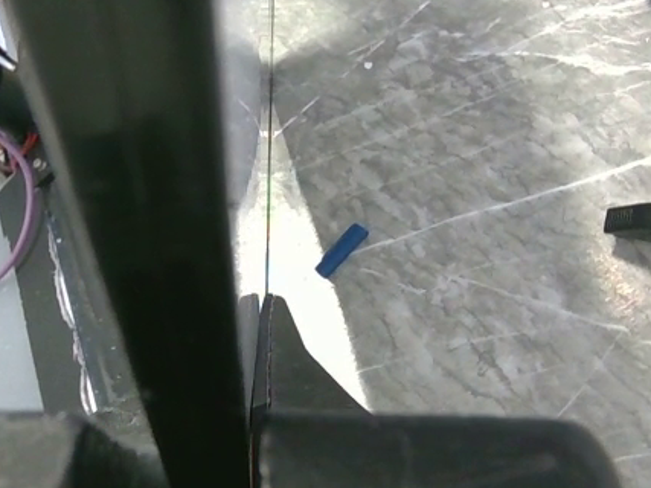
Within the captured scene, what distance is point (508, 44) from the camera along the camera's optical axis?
38.9 cm

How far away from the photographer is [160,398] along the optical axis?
0.063m

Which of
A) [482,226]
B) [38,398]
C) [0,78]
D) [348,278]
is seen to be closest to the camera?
[482,226]

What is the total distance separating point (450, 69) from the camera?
1.323 ft

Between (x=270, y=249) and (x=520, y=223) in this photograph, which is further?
(x=270, y=249)

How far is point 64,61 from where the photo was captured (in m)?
0.046

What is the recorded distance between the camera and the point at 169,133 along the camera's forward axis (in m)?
0.050

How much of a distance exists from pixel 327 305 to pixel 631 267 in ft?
0.568

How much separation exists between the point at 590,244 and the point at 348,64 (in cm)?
21.7

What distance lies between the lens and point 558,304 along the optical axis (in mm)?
324

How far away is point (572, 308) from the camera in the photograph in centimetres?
32.0

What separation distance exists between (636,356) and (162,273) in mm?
299

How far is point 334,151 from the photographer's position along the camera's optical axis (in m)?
0.427

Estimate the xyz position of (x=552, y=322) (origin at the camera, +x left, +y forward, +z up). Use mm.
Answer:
(-118, 323, -41)

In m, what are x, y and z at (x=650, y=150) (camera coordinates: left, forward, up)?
(-0.171, 0.328, 0.050)

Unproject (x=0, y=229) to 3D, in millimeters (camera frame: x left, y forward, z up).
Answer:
(339, 597, 15)

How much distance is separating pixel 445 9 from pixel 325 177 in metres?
0.143

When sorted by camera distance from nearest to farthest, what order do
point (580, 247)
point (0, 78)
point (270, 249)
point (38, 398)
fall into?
point (580, 247) < point (270, 249) < point (38, 398) < point (0, 78)

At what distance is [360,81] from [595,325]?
0.752 feet

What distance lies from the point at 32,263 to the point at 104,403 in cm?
18.1

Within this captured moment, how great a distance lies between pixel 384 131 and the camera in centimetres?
41.2

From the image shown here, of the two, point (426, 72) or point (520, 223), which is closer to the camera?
point (520, 223)

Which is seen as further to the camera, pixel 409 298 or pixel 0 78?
pixel 0 78
